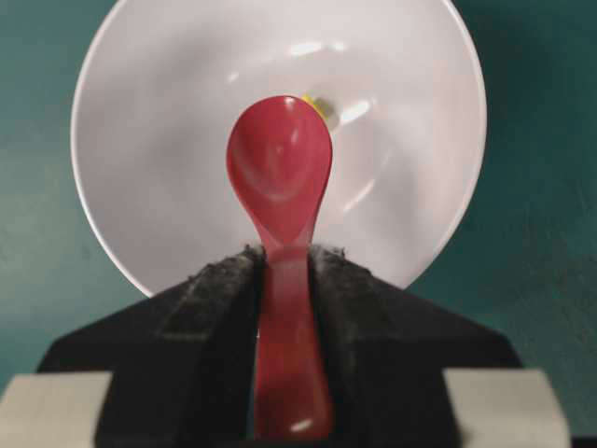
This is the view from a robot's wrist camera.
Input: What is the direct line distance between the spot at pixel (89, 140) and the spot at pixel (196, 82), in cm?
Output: They're about 5.3cm apart.
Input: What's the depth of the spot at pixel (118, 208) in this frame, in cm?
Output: Estimated at 21.9cm.
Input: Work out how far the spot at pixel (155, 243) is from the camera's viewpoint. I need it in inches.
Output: Estimated at 8.8in.
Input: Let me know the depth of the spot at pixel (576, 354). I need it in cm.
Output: It's 23.7cm away.
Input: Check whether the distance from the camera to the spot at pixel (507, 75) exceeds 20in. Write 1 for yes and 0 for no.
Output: 0
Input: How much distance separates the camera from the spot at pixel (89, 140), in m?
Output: It's 0.218m away.
